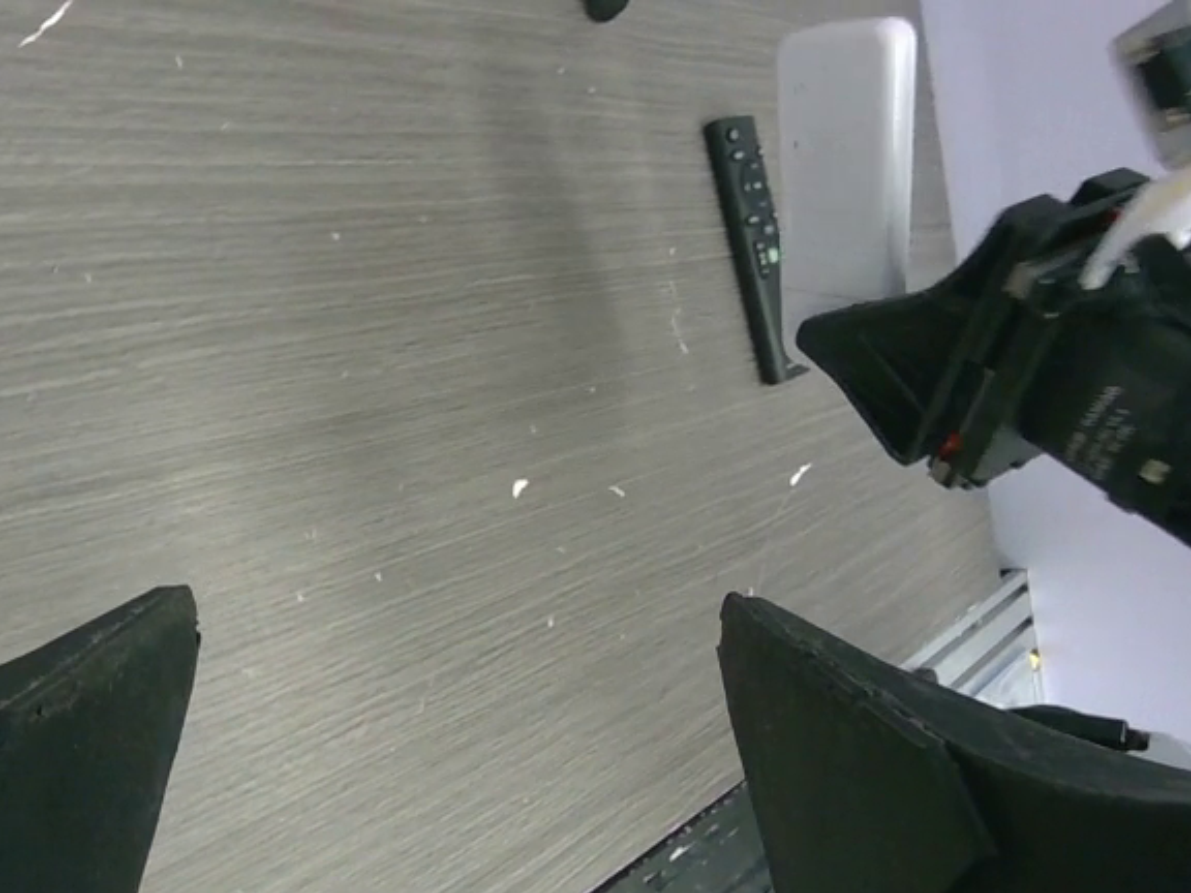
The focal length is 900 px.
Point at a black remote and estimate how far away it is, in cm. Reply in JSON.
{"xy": [730, 135], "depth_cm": 49.0}
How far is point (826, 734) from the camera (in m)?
0.104
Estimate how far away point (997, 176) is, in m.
0.693
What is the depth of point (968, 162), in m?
0.704
